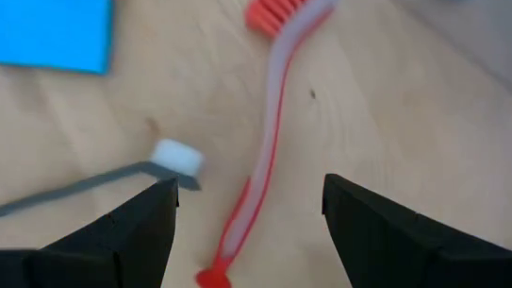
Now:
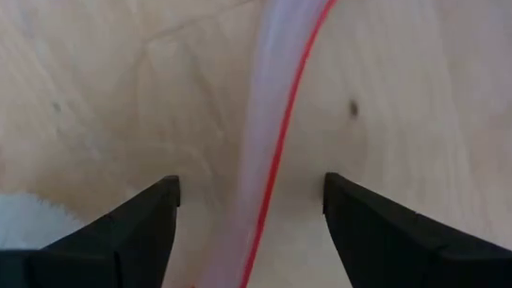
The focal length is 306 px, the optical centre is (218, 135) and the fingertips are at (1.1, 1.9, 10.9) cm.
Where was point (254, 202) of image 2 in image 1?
[271, 137]
